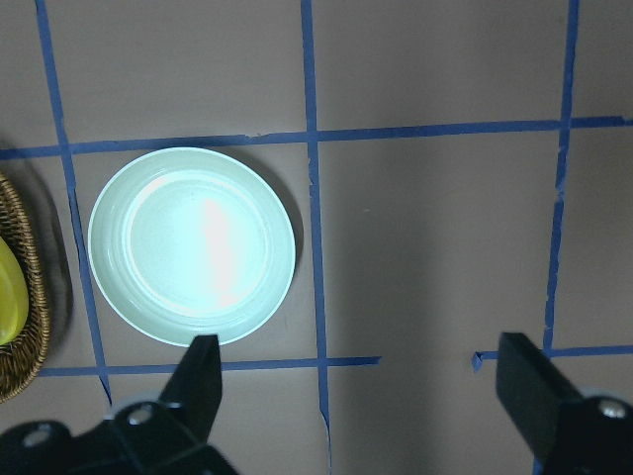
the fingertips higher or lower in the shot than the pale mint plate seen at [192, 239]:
lower
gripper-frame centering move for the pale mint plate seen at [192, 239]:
left by 14.8 centimeters and down by 2.7 centimeters
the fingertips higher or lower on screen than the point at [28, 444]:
higher
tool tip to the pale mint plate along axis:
29.4 centimeters
